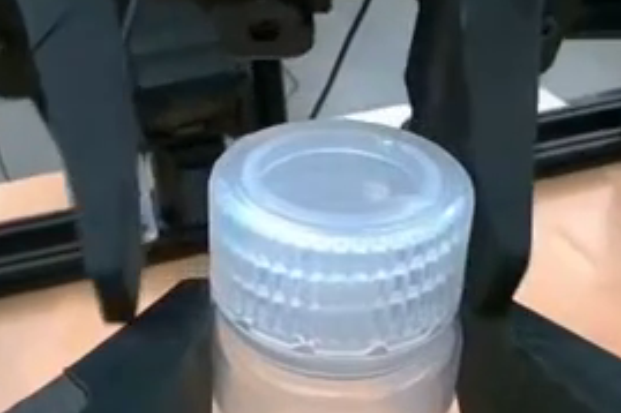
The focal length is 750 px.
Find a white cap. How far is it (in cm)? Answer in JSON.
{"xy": [340, 197], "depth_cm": 8.8}
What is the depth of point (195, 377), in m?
0.088
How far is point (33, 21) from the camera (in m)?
0.101
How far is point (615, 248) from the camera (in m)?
0.490
